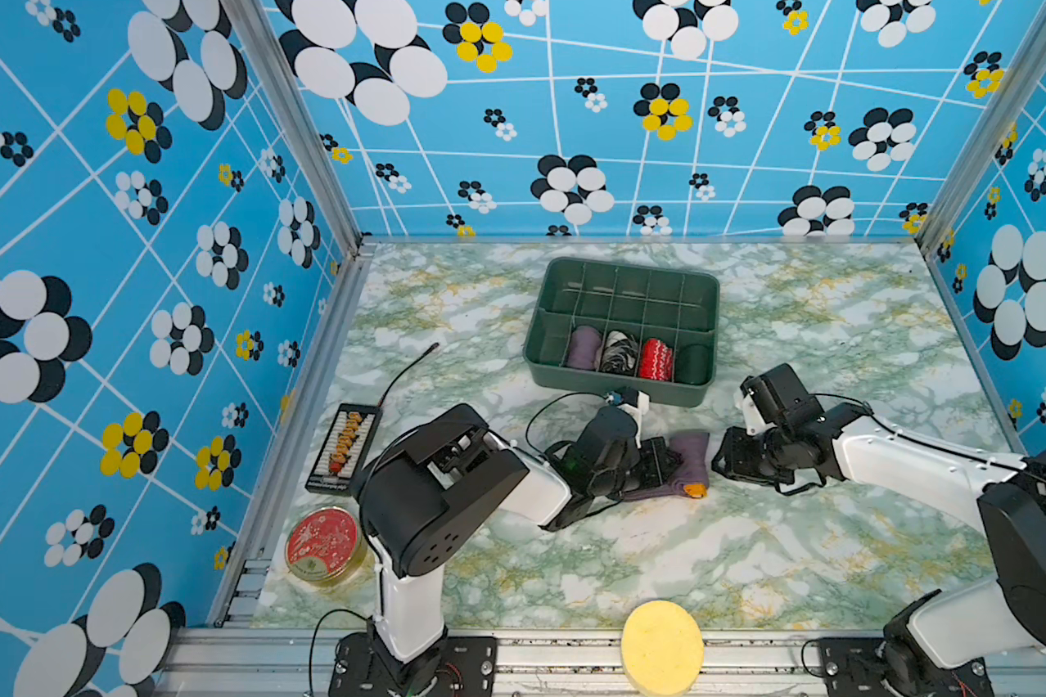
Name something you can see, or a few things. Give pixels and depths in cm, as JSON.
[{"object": "aluminium front rail", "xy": [265, 694], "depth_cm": 73.6}, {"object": "yellow round sponge", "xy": [663, 647], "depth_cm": 73.7}, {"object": "black white rolled sock", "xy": [619, 351], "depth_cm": 97.8}, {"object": "green compartment tray", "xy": [651, 326], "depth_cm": 100.8}, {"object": "green rolled sock", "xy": [692, 355], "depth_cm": 98.7}, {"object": "purple rolled sock", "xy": [585, 339], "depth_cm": 99.8}]
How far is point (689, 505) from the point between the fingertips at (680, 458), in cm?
6.8
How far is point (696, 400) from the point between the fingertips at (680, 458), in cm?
11.0
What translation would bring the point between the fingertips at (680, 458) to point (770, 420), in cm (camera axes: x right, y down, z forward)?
9.1, -9.3, -16.5
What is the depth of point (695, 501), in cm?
88.7
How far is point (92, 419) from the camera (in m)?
0.640
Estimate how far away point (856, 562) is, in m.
0.832
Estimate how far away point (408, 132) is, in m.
1.074
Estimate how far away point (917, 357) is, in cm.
105.1
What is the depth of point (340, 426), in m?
0.949
